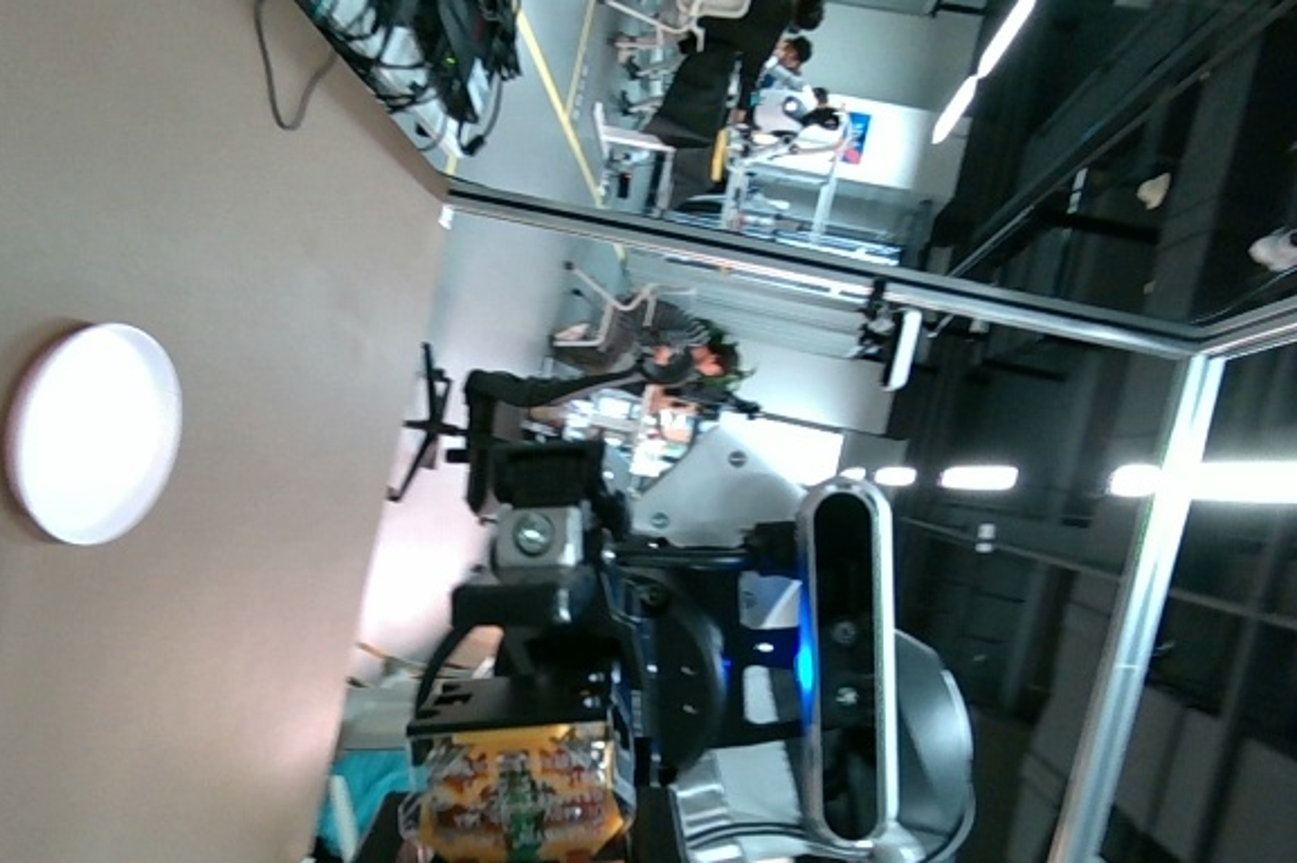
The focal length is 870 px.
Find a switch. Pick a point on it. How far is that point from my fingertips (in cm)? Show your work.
Where the fingertips would meet: pixel (530, 838), depth ≈ 16.4 cm
Switch: pixel (513, 796), depth ≈ 13.7 cm
Ahead = object depth - fingertip depth = 13.7 - 16.4 = -2.7 cm
Right of the fingertips ≈ -0.1 cm
Down from the fingertips ≈ -1.7 cm
Total distance = √(ahead² + right² + down²) = √((-2.7)² + (-0.1)² + (-1.7)²) = 3.2 cm
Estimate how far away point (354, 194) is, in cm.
110.5
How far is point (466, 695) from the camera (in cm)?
15.4
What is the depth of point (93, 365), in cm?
69.8
